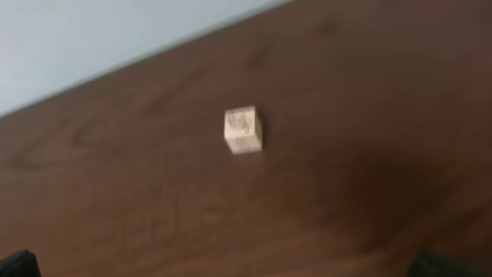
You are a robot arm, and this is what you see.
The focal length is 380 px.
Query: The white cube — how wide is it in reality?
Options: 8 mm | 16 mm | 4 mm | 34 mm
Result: 34 mm
